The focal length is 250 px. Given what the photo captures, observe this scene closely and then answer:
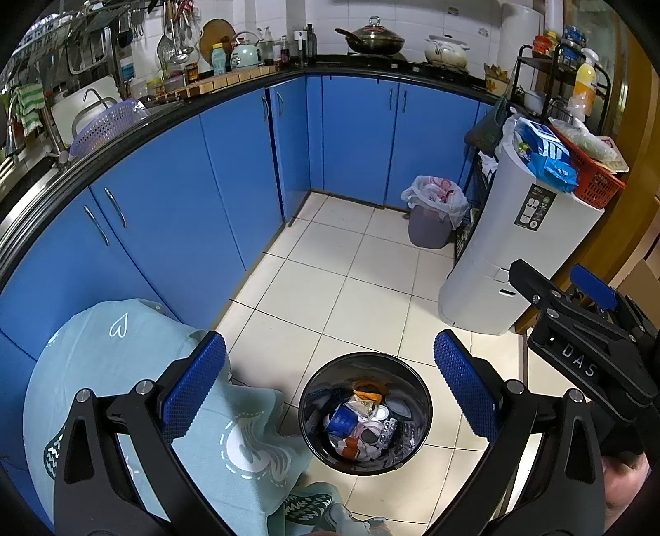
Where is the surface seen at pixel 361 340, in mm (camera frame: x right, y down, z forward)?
(122, 276, 913)

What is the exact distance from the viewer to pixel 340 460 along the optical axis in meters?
0.445

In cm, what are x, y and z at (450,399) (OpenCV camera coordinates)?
(43.2, 47.4, 74.1)

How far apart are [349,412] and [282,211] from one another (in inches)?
38.85

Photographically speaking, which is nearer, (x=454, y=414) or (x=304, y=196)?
(x=454, y=414)

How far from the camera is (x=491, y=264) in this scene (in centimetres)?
67.3

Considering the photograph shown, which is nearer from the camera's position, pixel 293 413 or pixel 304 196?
pixel 293 413

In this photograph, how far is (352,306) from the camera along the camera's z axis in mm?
1015

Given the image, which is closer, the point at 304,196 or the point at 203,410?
the point at 203,410

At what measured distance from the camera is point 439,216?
1.047m

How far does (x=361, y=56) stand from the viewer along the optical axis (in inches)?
39.96

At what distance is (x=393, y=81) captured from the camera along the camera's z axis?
87.5cm

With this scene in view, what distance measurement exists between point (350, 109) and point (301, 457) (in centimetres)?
130.1

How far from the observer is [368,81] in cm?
91.5

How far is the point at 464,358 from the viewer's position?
0.084 metres

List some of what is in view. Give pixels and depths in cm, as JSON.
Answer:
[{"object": "round black trash bin", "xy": [420, 405], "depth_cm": 39.0}, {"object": "light teal cloth", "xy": [123, 371], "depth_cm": 24.7}]

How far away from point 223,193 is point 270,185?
0.316 metres

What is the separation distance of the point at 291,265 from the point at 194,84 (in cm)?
88.7
